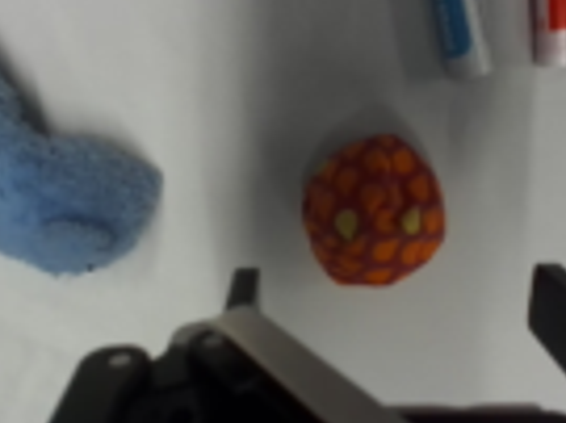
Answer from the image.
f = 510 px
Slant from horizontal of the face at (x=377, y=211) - 17 deg
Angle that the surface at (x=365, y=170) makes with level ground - 37 deg
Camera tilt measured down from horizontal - 73 deg
